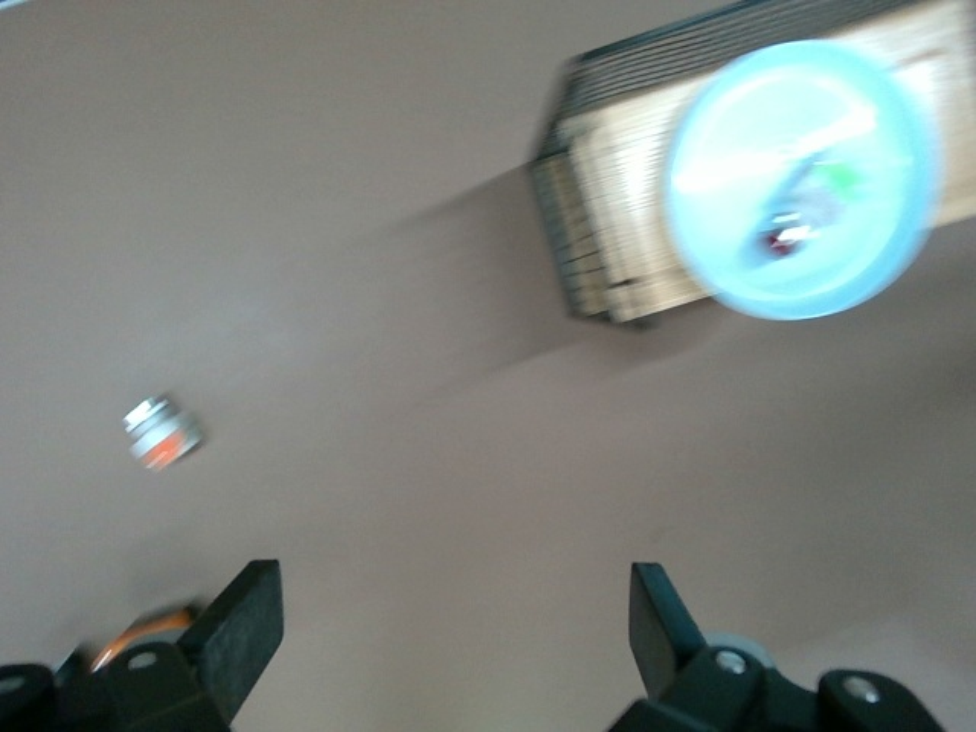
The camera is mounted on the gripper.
What is the full left/right, up/down, forward/back move of the jaws toward the pale blue plate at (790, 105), in centimetres?
=> Right 21.7 centimeters / up 22.6 centimeters / forward 26.5 centimeters.
